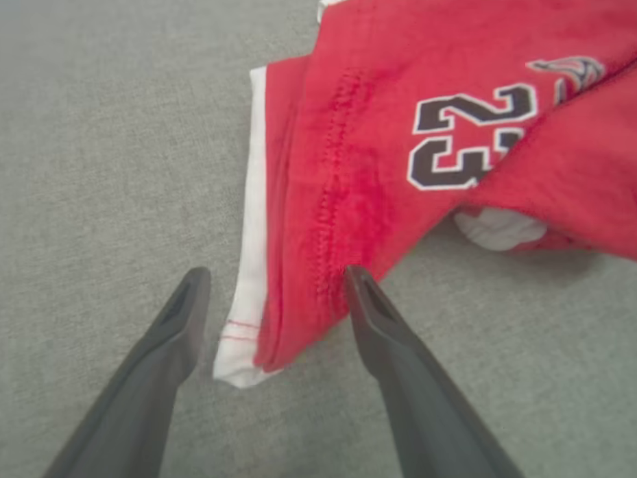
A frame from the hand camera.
### please estimate depth for the surface at (369, 80)
The depth is 12.0 centimeters.

### From this vantage point, how far off is the surface at (468, 324)?
Maybe 12.2 centimeters.

### How far apart are the surface at (457, 57) and the surface at (468, 324) in real space, point to point?
roughly 9.2 centimeters

### Depth reading at the surface at (533, 313)?
I'd estimate 12.8 centimeters.

### Depth of the surface at (354, 214) from the viewer?
It's roughly 10.9 centimeters from the lens.

### Is the surface at (457, 57) less than 20 centimeters away from where the picture was taken?
Yes

